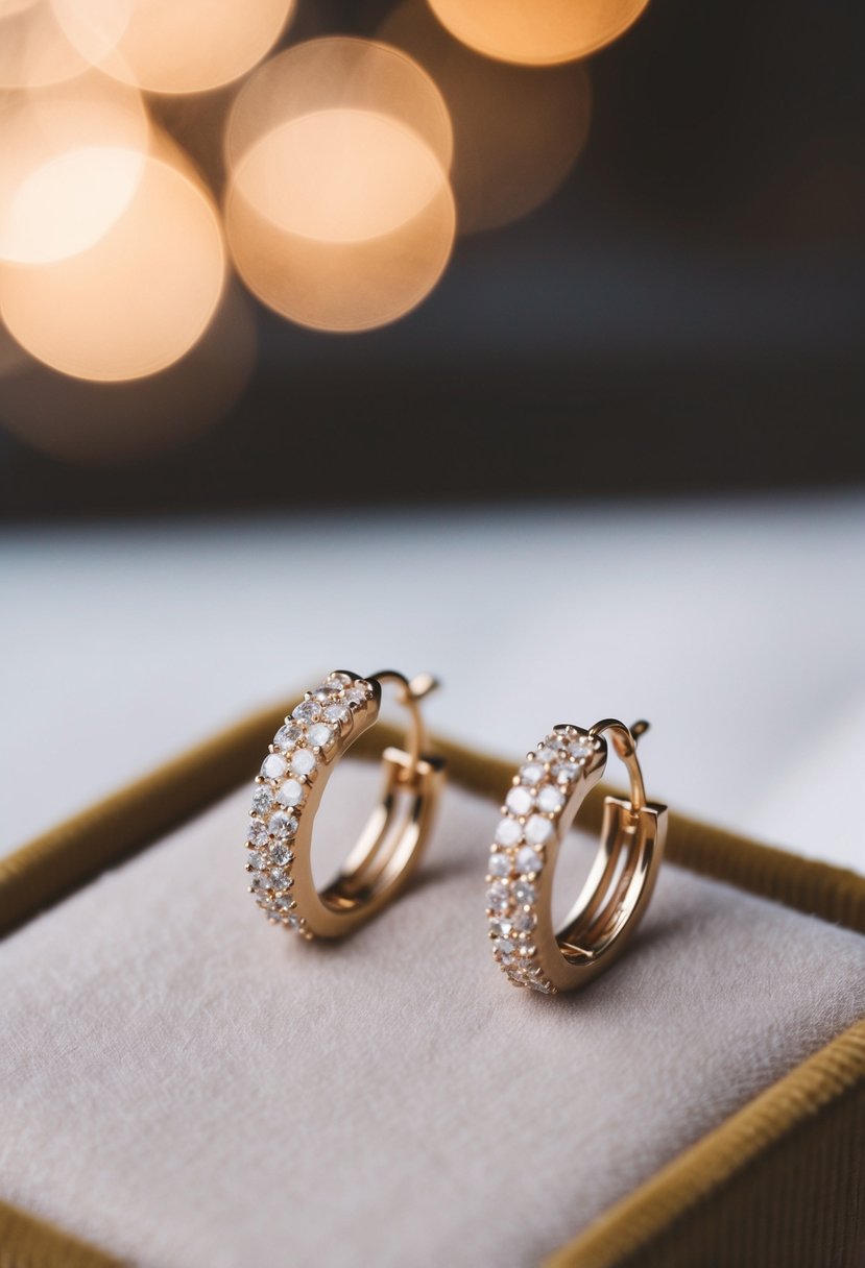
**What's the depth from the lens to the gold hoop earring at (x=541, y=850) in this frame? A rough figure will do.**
The gold hoop earring at (x=541, y=850) is at a depth of 10 cm.

